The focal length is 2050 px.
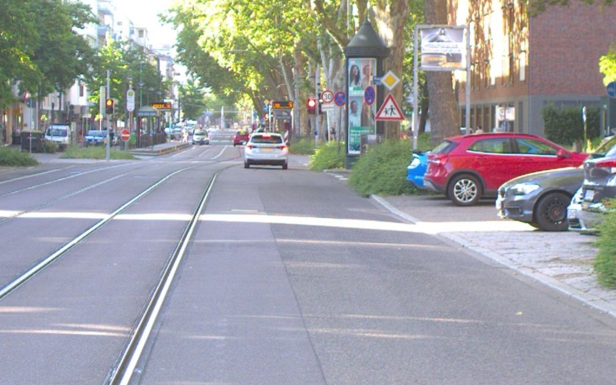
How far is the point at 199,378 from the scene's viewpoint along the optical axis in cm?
1265

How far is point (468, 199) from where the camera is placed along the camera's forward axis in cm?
4236

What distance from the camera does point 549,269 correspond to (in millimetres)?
23783

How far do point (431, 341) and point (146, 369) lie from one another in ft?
9.12

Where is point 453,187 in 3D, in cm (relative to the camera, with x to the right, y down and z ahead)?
(302, -11, 4261)

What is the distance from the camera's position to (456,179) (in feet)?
140

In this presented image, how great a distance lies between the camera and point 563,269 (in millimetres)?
23426

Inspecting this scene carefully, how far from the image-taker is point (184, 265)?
23081 millimetres

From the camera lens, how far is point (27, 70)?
78851mm

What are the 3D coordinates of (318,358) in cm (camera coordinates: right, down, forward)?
(7, 111, 1374)

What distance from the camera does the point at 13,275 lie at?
20.7m

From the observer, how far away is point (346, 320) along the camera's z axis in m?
16.6

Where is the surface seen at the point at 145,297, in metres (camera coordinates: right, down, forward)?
(-1.48, 0.95, 18.57)

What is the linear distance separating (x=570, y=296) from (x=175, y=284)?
389 centimetres
